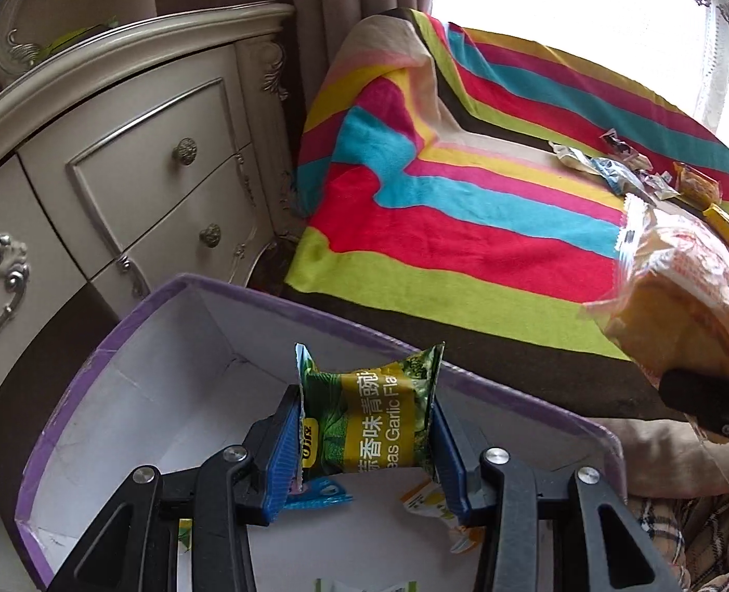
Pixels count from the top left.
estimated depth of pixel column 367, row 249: 22.4 centimeters
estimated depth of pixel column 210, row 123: 29.5 centimeters
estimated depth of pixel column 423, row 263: 21.7 centimeters
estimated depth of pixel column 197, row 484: 6.0 centimeters
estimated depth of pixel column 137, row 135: 20.8 centimeters
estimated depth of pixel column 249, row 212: 41.8 centimeters
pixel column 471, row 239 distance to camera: 23.5 centimeters
